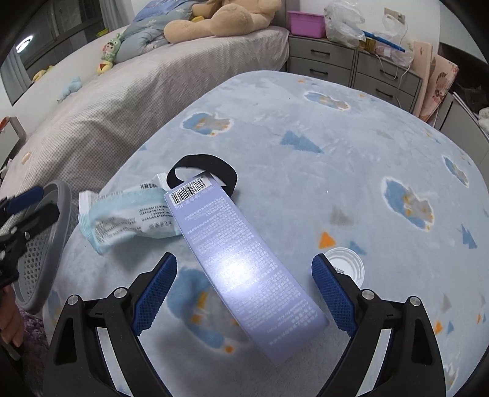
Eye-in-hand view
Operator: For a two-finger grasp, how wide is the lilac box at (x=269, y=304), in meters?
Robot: 0.042 m
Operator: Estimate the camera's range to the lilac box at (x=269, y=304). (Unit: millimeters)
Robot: 97 mm
